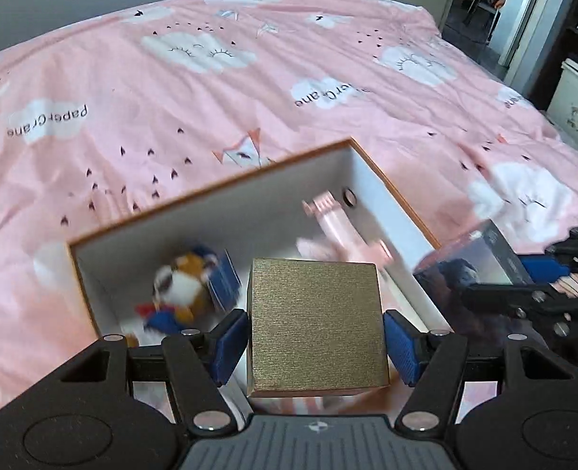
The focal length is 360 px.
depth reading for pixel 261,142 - 0.51 meters
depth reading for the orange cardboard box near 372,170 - 0.35 meters
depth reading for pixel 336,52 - 0.78 meters
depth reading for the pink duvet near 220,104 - 0.55 meters
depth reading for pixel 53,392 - 0.06 meters
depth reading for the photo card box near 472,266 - 0.18 meters
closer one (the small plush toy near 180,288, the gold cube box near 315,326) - the gold cube box
